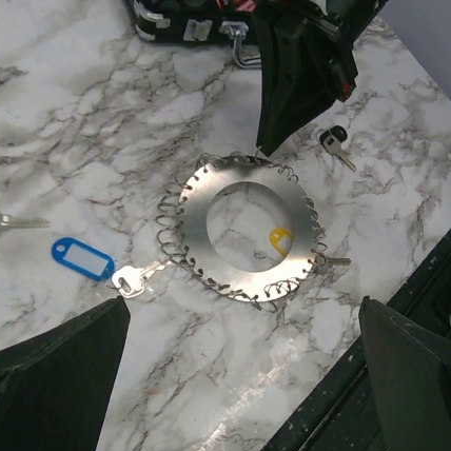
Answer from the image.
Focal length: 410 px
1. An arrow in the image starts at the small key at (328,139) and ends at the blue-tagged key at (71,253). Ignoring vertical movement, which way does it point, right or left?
left
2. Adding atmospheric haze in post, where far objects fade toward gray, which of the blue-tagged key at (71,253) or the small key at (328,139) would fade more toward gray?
the small key
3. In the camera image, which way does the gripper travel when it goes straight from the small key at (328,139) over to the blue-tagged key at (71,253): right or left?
left
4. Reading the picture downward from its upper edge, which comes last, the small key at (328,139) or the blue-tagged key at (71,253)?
the blue-tagged key
